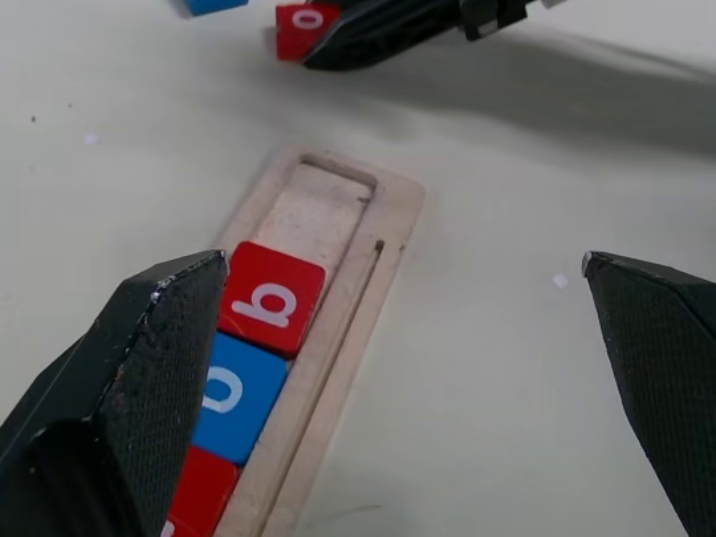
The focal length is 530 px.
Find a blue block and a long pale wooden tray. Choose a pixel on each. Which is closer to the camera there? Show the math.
Blue block: pixel (245, 378), depth ≈ 15.0 cm
Long pale wooden tray: pixel (322, 208), depth ≈ 18.7 cm
Comparison: 15.0 < 18.7
Closer: blue block
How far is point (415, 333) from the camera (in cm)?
16.8
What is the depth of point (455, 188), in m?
0.201
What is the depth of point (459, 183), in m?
0.203
